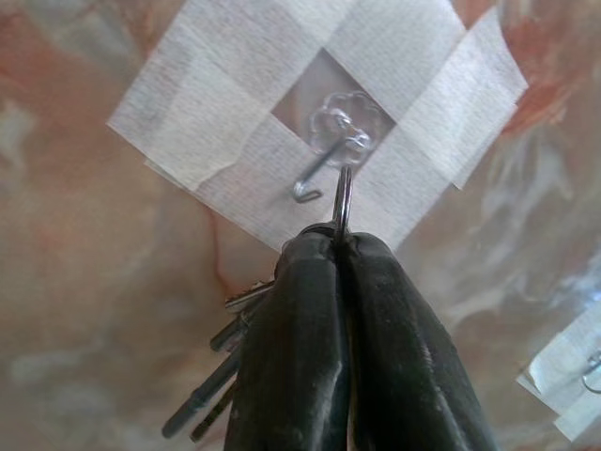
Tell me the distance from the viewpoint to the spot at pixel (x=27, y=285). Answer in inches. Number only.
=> 4.3
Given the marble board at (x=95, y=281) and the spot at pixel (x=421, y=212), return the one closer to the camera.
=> marble board at (x=95, y=281)
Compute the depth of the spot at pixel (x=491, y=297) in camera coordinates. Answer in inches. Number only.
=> 6.5
